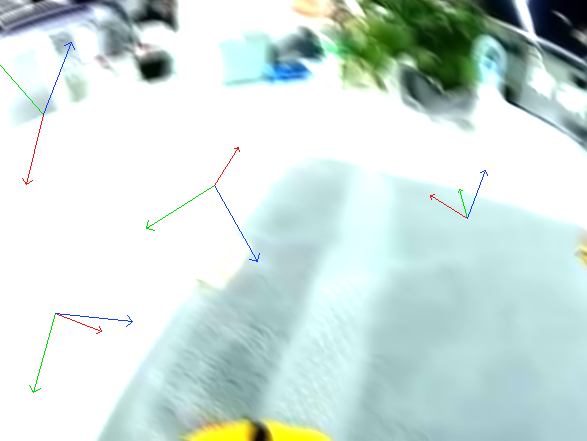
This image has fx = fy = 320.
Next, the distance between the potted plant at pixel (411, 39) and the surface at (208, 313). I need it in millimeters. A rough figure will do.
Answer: 622 mm.
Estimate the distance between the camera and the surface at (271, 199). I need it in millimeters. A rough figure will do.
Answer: 249 mm.
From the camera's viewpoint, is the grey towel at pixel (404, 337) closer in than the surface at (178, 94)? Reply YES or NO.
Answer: YES.
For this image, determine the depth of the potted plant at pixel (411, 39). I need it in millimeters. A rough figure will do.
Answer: 523 mm.
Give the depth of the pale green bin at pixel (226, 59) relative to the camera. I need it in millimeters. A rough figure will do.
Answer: 600 mm.
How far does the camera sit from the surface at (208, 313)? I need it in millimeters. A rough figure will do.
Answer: 151 mm.
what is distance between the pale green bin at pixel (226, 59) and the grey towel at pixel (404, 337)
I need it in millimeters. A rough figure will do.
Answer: 640 mm.
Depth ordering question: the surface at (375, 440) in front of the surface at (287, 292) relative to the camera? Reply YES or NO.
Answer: YES.
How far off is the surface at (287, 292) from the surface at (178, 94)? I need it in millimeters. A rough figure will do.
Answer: 592 mm.
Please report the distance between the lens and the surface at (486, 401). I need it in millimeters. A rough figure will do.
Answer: 108 mm.
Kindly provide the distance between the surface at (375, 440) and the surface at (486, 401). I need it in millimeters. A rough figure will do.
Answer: 59 mm.
